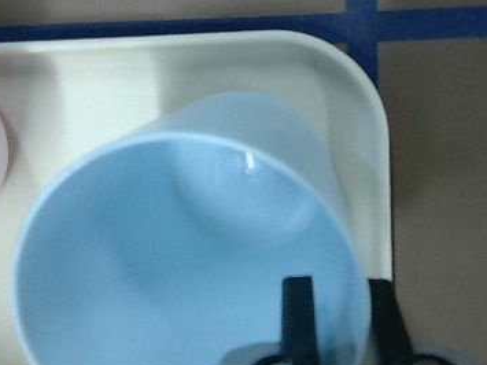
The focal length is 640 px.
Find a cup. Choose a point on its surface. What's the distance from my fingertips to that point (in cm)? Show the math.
Where the fingertips would meet: pixel (345, 317), depth ≈ 16.0 cm
Cup: pixel (159, 247), depth ≈ 18.3 cm
Ahead = object depth − fingertip depth = 18.3 − 16.0 = 2.3 cm
Right of the fingertips ≈ -5.1 cm
Down from the fingertips ≈ -1.2 cm
Distance = √(ahead² + right² + down²) = √(2.3² + (-5.1)² + (-1.2)²) = 5.7 cm
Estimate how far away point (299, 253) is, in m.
0.19
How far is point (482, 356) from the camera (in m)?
0.23
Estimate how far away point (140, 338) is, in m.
0.16
